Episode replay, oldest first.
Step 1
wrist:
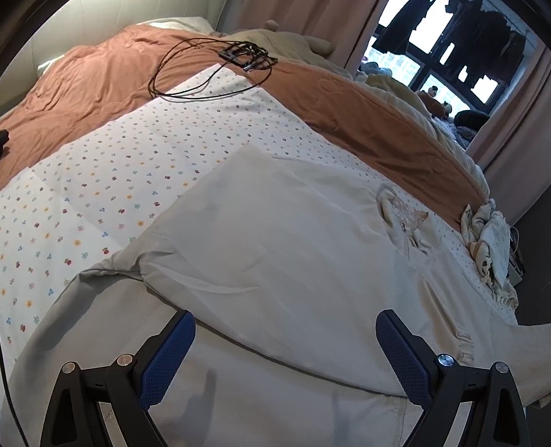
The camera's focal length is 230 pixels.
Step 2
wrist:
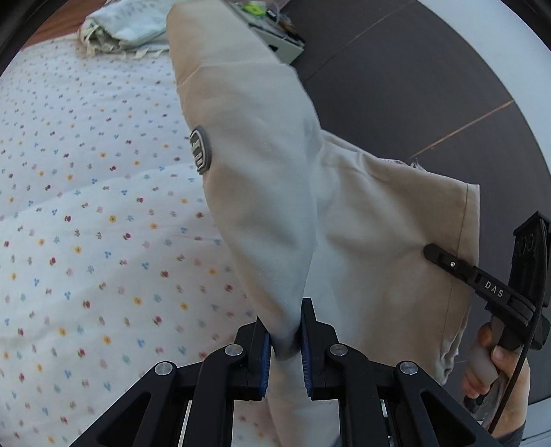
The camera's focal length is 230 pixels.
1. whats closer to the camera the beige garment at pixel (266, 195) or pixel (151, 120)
beige garment at pixel (266, 195)
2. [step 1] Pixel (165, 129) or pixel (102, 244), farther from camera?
pixel (165, 129)
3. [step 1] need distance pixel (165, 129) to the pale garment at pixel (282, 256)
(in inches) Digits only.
12.2
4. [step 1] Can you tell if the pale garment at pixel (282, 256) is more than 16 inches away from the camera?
No
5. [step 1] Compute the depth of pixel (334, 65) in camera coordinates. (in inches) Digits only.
33.6
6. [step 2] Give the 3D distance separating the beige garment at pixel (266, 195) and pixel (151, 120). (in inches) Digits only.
10.6
